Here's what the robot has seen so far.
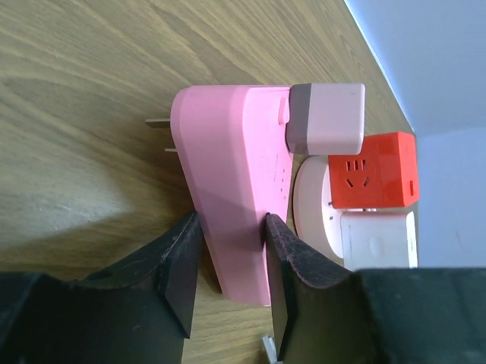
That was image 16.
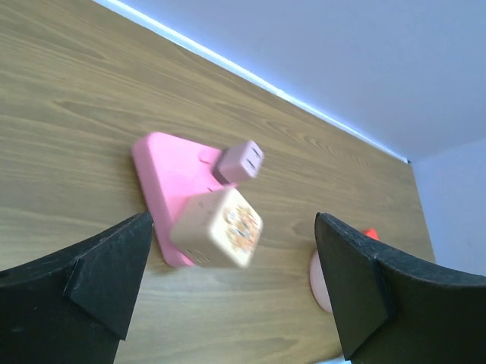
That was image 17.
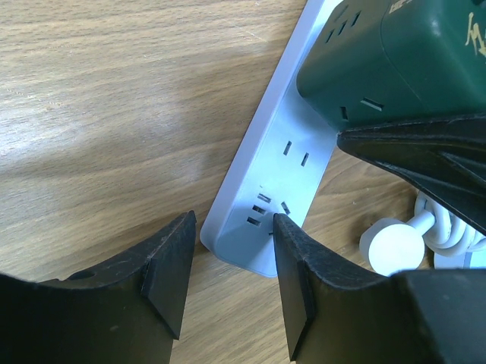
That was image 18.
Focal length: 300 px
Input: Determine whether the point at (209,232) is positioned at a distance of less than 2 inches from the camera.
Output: No.
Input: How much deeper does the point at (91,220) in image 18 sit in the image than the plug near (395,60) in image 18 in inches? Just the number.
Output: 2.0
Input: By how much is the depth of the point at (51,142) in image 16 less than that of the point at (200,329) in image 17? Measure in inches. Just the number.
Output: 7.3
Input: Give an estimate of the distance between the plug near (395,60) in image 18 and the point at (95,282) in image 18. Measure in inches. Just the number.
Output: 4.0
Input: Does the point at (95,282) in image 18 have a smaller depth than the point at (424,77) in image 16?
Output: Yes.
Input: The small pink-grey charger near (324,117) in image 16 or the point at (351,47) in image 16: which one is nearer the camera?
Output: small pink-grey charger near (324,117) in image 16
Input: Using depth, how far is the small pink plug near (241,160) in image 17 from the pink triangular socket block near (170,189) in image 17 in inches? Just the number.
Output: 3.0
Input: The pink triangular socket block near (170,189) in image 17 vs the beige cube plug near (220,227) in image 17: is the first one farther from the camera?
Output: Yes.
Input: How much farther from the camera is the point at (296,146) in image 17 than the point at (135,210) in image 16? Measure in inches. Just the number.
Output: 14.4
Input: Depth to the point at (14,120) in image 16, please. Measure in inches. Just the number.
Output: 4.4
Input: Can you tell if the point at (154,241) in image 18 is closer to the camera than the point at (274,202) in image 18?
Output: Yes.
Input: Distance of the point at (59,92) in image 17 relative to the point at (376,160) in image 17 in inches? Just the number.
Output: 26.1
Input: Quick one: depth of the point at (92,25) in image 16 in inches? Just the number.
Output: 5.4
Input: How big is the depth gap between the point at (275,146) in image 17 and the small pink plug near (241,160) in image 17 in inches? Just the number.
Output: 6.9
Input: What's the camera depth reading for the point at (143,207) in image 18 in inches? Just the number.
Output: 5.8
